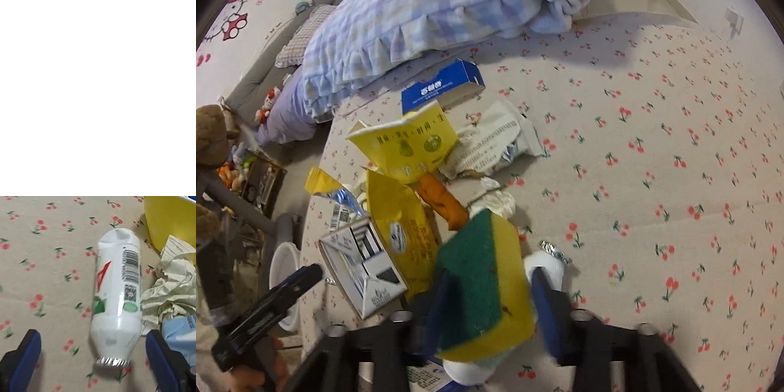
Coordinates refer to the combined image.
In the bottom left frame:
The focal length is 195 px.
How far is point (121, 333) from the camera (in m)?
0.129
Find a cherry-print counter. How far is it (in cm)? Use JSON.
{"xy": [25, 218], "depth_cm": 18.0}
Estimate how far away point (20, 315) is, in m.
0.146
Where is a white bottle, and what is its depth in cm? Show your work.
Pixel: (116, 291)
Opposite edges: (93, 300), (141, 304)
Size in the image = sqrt((141 - 93)^2 + (304 - 300)^2) = 48 px
Real size ≈ 3.6 cm
Depth = focal length * real size / size in the image = 195 * 3.6 / 48 = 14.6 cm
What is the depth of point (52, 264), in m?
0.170
